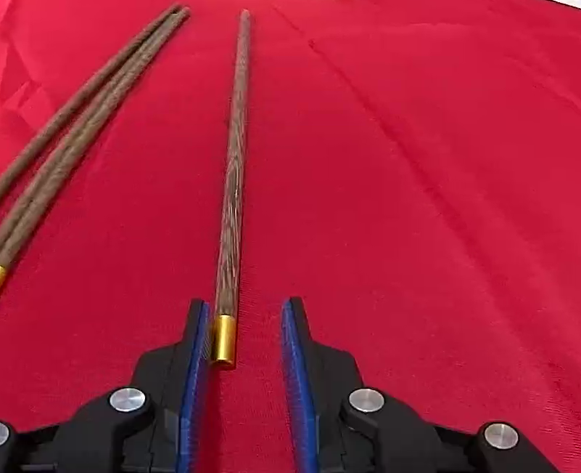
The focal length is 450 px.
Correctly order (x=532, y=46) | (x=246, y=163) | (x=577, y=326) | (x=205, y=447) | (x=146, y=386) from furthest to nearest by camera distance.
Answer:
(x=532, y=46) → (x=246, y=163) → (x=577, y=326) → (x=205, y=447) → (x=146, y=386)

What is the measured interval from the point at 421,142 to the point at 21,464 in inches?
7.78

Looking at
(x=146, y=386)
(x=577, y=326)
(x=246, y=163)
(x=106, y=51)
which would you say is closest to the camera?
(x=146, y=386)

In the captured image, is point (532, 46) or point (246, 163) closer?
point (246, 163)

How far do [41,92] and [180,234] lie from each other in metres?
0.150

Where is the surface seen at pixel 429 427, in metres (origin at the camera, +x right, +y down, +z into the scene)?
(0.026, 0.035, 0.074)

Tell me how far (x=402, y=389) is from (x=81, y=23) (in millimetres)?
331

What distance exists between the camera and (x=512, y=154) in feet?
0.654

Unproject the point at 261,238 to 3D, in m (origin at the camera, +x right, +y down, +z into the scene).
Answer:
(-0.011, 0.001, 0.163)

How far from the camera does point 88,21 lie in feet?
0.962

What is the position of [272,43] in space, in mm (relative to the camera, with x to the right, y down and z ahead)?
(-10, -120, 262)

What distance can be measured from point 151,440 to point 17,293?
0.105m

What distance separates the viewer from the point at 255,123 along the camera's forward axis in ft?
0.681

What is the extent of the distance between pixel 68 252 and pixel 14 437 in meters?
0.104

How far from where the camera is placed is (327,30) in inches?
10.91

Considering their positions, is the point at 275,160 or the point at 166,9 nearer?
the point at 275,160

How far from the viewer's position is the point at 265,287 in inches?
5.91

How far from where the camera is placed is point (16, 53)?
0.265 meters

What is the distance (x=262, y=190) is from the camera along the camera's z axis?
0.179 metres

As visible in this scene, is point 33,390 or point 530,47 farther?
point 530,47

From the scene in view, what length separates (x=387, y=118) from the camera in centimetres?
21.3

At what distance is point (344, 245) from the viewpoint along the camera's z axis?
163 millimetres
